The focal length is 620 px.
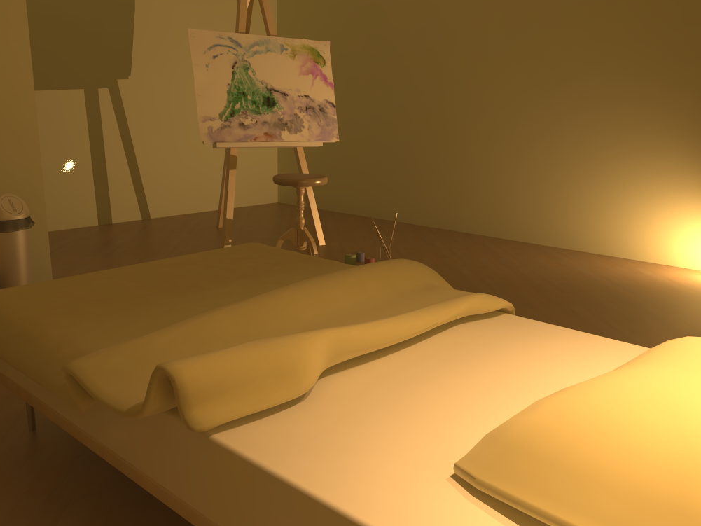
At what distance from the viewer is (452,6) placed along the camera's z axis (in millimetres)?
4878

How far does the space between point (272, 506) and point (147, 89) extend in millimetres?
4851

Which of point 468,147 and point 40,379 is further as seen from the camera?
point 468,147

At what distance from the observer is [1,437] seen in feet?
6.00

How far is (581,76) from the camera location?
4326 mm

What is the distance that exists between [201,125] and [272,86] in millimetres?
602

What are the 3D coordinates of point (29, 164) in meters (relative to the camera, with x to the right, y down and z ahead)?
(-1.69, -0.52, 3.27)

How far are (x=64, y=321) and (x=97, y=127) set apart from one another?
3.82 m

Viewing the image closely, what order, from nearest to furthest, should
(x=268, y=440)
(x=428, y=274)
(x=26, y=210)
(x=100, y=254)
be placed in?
(x=268, y=440) → (x=428, y=274) → (x=26, y=210) → (x=100, y=254)

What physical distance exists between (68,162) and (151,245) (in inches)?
43.6

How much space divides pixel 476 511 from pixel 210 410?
0.50m

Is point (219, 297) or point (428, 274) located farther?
point (428, 274)

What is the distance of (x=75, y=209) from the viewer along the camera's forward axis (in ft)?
16.2

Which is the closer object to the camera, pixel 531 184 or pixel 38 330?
pixel 38 330

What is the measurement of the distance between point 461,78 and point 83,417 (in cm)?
420

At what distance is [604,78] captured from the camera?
4232mm

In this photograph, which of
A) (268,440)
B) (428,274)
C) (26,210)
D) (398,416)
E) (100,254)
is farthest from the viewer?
(100,254)

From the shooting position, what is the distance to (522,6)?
4.51 meters

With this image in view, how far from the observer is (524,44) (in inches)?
179

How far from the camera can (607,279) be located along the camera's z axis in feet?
12.3

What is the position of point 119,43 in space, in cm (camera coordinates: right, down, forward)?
(-185, -176, 496)

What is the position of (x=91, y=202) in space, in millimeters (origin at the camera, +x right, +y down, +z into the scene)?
(-2095, -493, 5015)

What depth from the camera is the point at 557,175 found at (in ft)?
14.9
